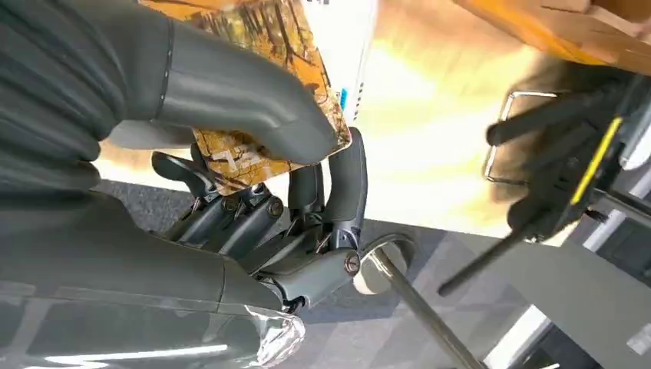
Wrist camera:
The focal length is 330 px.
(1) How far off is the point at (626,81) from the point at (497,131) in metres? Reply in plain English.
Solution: That's roughly 0.148 meters.
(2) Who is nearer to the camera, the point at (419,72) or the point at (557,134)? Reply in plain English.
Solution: The point at (419,72), by the look of it.
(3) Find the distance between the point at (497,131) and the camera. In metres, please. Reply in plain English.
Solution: Looks like 0.153 meters.
